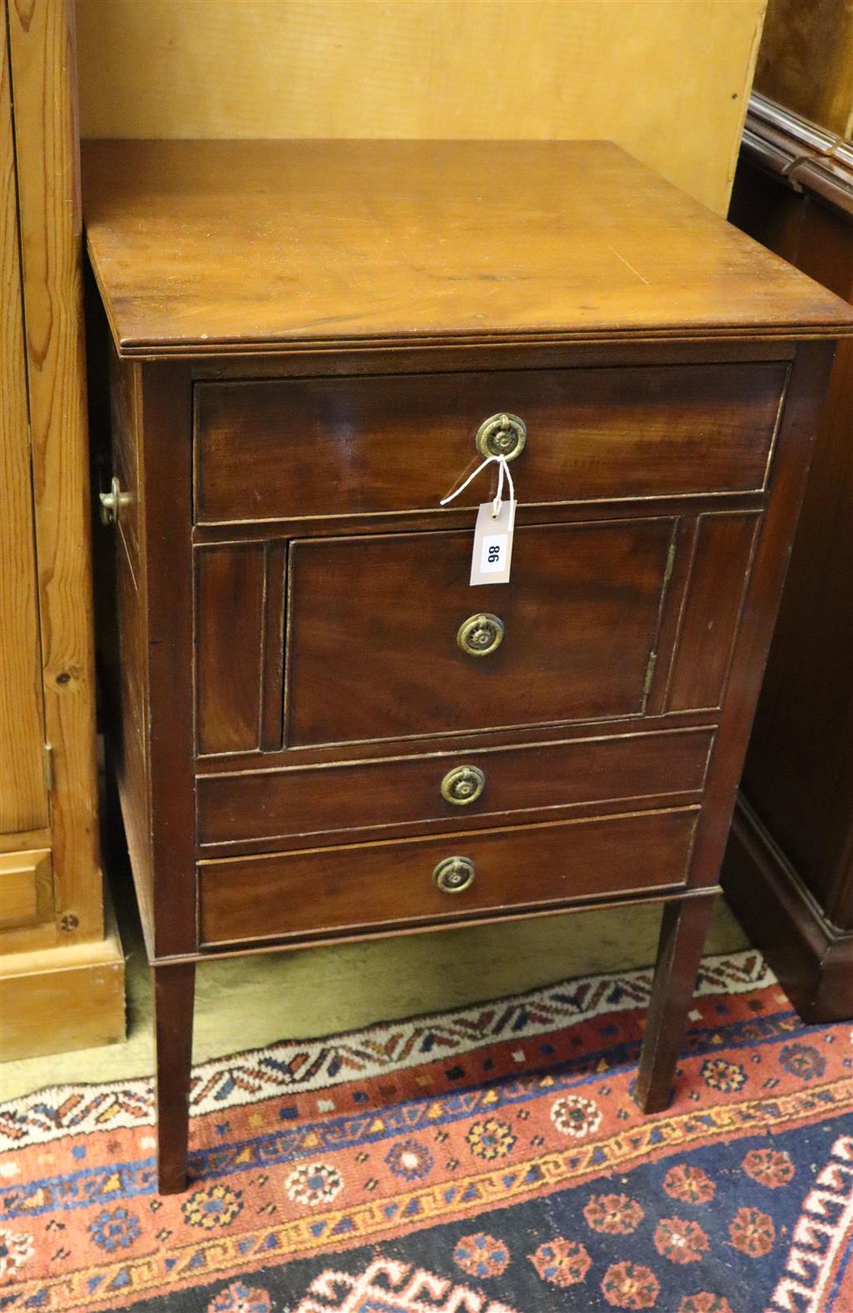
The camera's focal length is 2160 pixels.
| approx. length of the lower drawer @ (448, 788) | 0.43 m |
| estimated depth of the paper auction tag | 1.69 m |
| object width the paper auction tag | 0.03 m |
| greater longest dimension the paper auction tag vs the top drawer @ (447, 415) | the top drawer |
| camera range to the lower drawer @ (448, 788) | 1.81 m |
